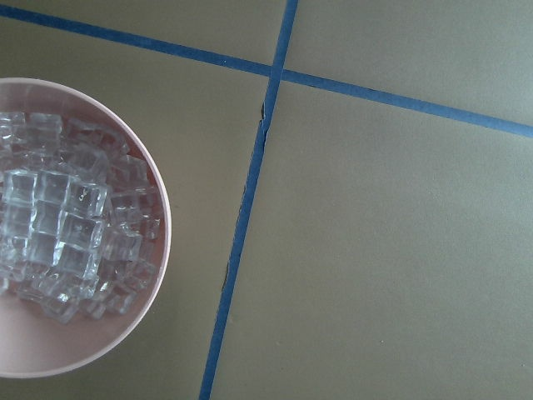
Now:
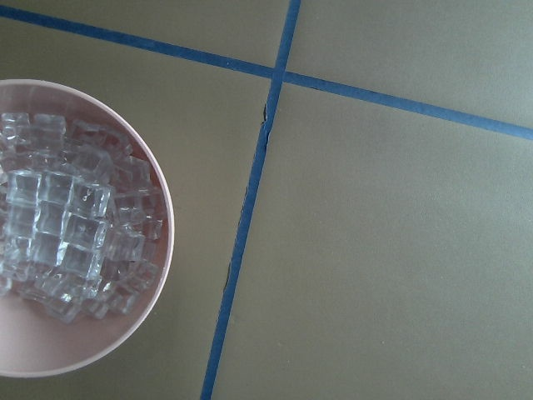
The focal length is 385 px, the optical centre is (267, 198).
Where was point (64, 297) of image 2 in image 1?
[61, 297]
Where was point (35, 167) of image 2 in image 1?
[31, 167]
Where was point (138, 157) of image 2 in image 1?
[135, 156]
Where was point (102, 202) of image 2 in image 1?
[98, 201]
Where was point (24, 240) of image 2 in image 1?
[20, 240]
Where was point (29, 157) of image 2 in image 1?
[25, 156]
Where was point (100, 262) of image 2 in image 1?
[97, 261]
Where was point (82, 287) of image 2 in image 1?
[79, 287]
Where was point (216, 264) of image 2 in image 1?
[215, 263]
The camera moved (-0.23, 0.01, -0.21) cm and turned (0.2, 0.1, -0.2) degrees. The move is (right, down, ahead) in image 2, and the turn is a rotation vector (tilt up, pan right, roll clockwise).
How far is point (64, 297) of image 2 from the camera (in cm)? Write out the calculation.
In image 1: (61, 297)
Lens distortion: small
With the camera's turn undone = (61, 297) rotated by (-0.2, -0.1, 0.2) degrees = (60, 298)
Disparity in x = 60 - 64 = -4 px, too small to triangulate
Depth ≈ 30.7 cm
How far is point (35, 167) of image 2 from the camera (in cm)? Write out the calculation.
In image 1: (31, 167)
Lens distortion: small
With the camera's turn undone = (31, 167) rotated by (-0.2, -0.1, 0.2) degrees = (30, 167)
Disparity in x = 30 - 35 = -5 px, too small to triangulate
Depth ≈ 30.0 cm
